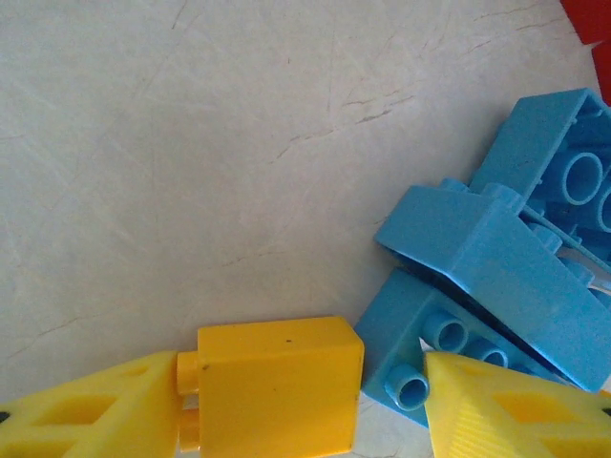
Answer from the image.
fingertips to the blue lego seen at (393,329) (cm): 2.5
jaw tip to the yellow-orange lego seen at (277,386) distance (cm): 1.0
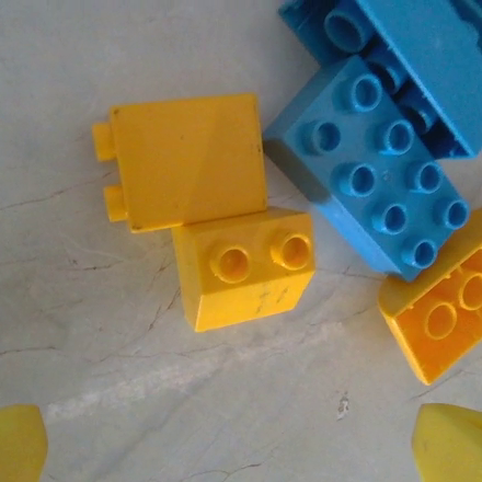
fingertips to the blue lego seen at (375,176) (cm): 7.6
